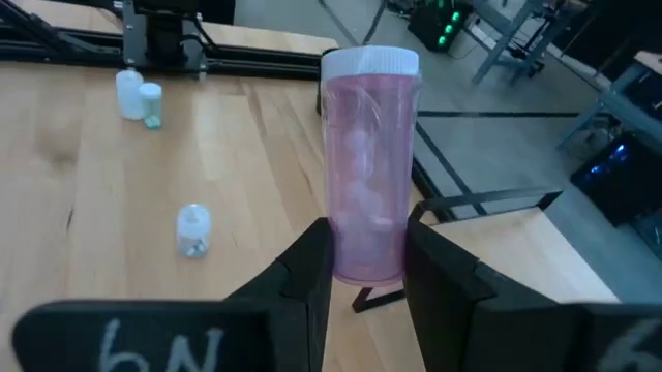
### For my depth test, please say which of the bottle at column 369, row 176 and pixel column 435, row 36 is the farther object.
When the bottle at column 369, row 176 and pixel column 435, row 36 are compared by camera distance, the farther is pixel column 435, row 36.

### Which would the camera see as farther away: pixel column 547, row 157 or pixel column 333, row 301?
From the camera's viewpoint, the farther of pixel column 547, row 157 and pixel column 333, row 301 is pixel column 547, row 157.

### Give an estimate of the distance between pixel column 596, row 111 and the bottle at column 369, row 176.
The distance separating pixel column 596, row 111 and the bottle at column 369, row 176 is roughly 3.340 m.

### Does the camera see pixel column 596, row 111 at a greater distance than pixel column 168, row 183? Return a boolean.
True

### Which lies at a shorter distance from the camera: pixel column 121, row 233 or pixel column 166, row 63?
Pixel column 121, row 233 and pixel column 166, row 63 differ in depth, and the closer of them is pixel column 121, row 233.

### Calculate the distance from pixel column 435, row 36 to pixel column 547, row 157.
The straight-line distance between pixel column 435, row 36 and pixel column 547, row 157 is 1.702 m.

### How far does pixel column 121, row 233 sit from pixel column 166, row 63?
distance from pixel column 166, row 63 to pixel column 121, row 233 is roughly 0.312 m

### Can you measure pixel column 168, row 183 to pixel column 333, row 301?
In the real scene, pixel column 168, row 183 and pixel column 333, row 301 are separated by 0.254 m, point to point.

